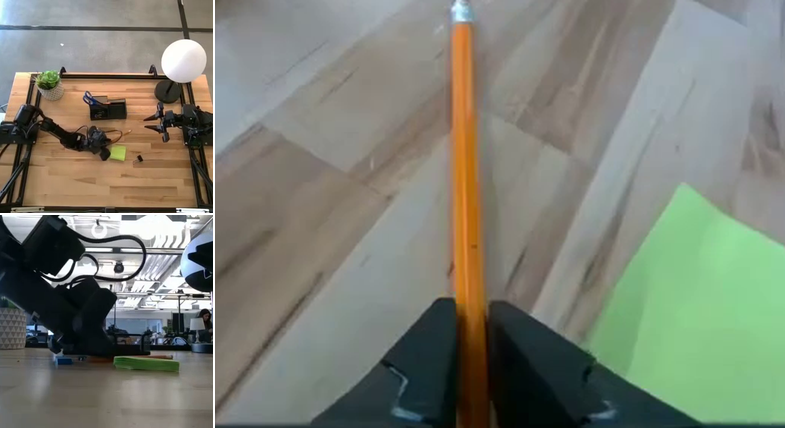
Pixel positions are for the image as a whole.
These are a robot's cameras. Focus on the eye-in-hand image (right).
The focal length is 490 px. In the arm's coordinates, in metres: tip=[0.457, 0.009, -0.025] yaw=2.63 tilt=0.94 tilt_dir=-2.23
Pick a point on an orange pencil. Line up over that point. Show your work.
Orange pencil: at (462, 162)
Going straight down, the gripper lands at: (480, 326)
Offset right in the image ≈ -0.008 m
Offset up in the image ≈ 0.031 m
Image right, in the arm's axes = (cos(yaw), sin(yaw)) = (cos(2.63), sin(2.63)) = (-0.872, 0.490)
Image up, in the arm's axes = (-sin(yaw), cos(yaw)) = (-0.490, -0.872)
Move = offset right × image right + offset up × image up = -0.008 × (-0.872, 0.490) + 0.031 × (-0.490, -0.872) = (-0.008, -0.031) m
New position = tip + move = (0.457, 0.009) + (-0.008, -0.031) = (0.449, -0.022) m
Length of the move = √((-0.008)² + (-0.031)²) = 0.032 m
Lined up already (within 0.02 m)? 0.032 ≥ 0.02, so no
